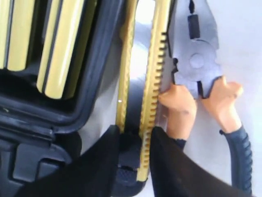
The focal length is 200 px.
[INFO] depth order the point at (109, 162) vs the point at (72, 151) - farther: The point at (72, 151).
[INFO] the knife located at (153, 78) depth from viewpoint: 109 millimetres.
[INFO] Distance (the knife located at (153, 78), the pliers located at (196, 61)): 24 millimetres.
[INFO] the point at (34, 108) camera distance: 104 millimetres.
